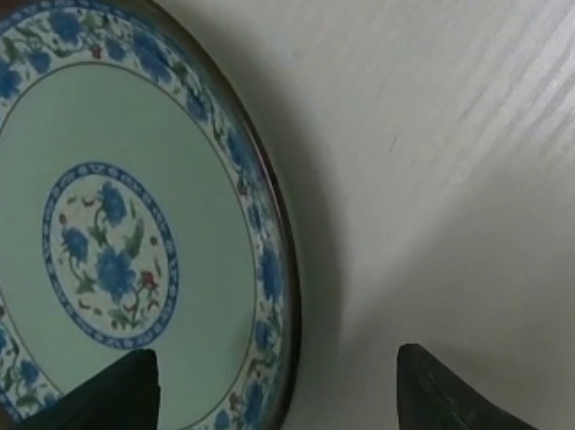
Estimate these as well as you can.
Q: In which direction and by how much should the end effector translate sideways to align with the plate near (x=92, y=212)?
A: Left: 5.3 cm.
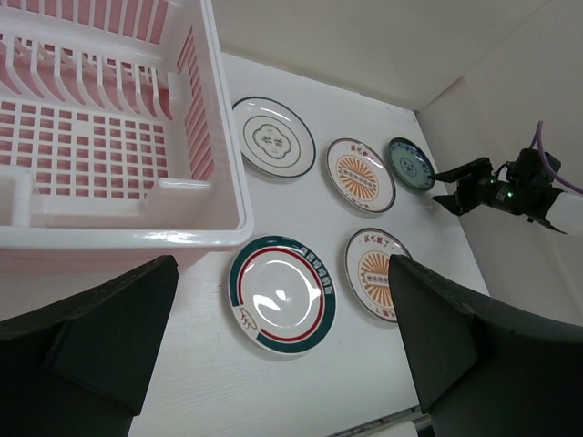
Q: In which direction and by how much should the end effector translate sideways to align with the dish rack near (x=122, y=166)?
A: Left: 22.4 cm.
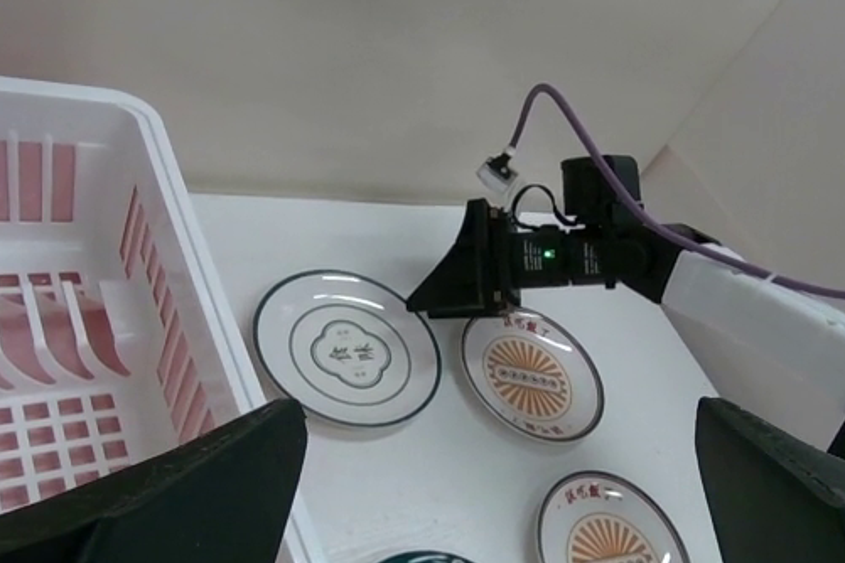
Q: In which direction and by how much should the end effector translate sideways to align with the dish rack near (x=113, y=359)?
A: Left: 28.9 cm.
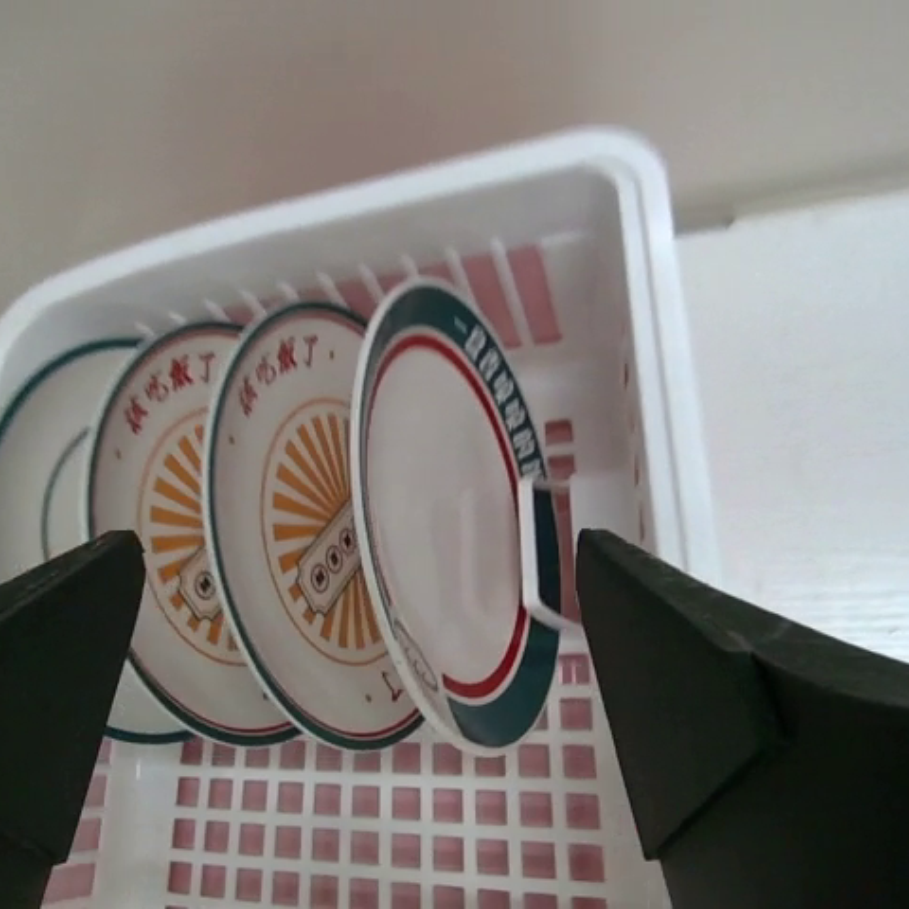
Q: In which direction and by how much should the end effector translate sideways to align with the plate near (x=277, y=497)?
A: Left: 3.2 cm.
